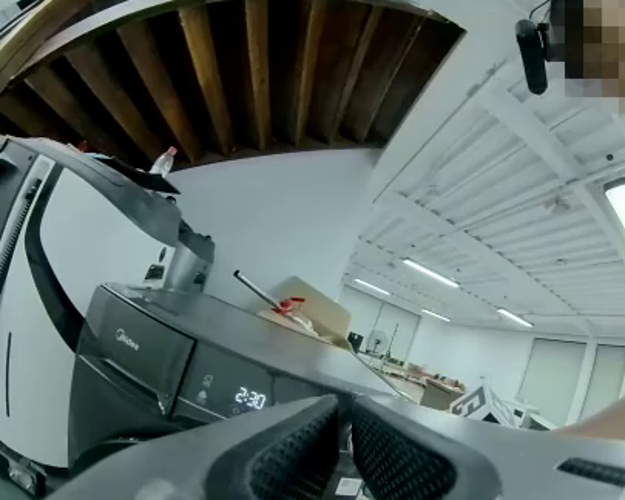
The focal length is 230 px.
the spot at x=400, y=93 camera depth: 56.4 inches
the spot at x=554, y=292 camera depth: 98.7 inches
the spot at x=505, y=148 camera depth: 54.7 inches
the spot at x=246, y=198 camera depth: 70.5 inches
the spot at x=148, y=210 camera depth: 23.8 inches
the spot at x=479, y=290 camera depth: 145.5 inches
